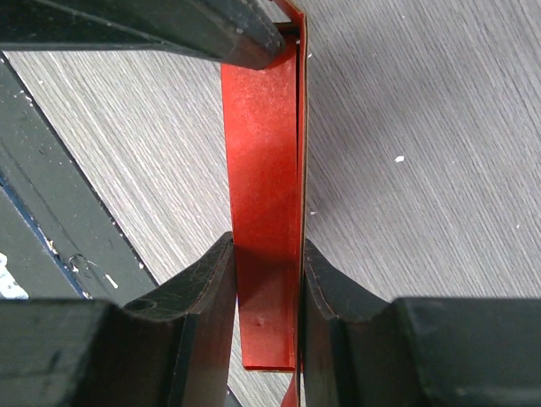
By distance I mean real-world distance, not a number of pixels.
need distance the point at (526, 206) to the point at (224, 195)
0.183 m
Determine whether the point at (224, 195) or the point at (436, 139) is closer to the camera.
the point at (436, 139)
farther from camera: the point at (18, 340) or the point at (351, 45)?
the point at (351, 45)
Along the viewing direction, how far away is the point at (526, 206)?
0.200 m
